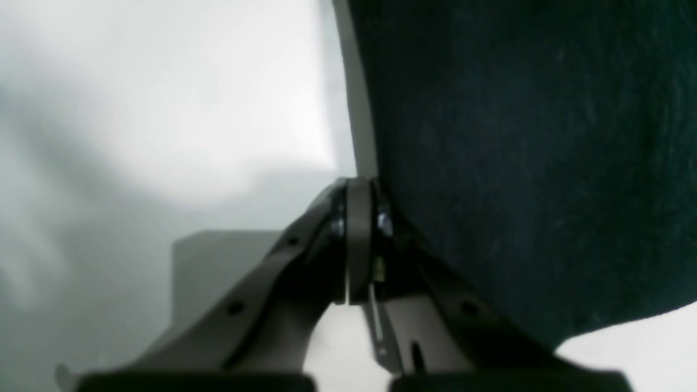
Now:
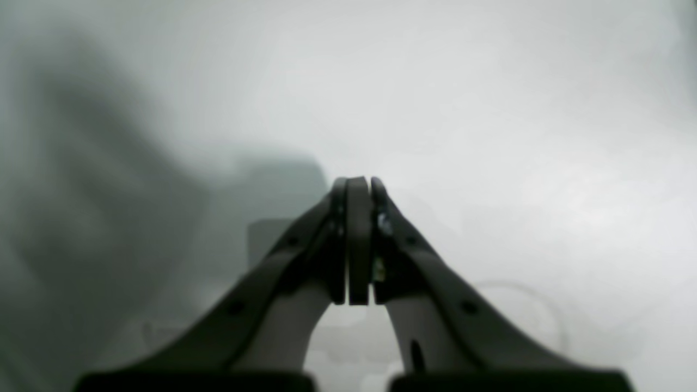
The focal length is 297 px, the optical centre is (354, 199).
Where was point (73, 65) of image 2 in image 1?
out of view
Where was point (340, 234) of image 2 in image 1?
on the gripper
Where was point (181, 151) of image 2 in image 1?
out of view
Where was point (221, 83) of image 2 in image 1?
out of view
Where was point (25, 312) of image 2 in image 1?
out of view
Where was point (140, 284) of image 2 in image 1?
out of view
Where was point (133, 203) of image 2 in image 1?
out of view
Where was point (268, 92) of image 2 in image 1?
out of view
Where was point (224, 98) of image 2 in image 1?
out of view
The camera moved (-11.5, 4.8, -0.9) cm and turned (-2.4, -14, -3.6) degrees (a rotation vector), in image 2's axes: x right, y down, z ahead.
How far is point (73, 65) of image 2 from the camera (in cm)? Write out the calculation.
Match in image 1: out of view, so can't triangulate
Depth by eye ≈ 16.6 cm
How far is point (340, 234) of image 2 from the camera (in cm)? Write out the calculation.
Match in image 1: it moves with the camera, so can't triangulate
Depth by eye ≈ 9.4 cm
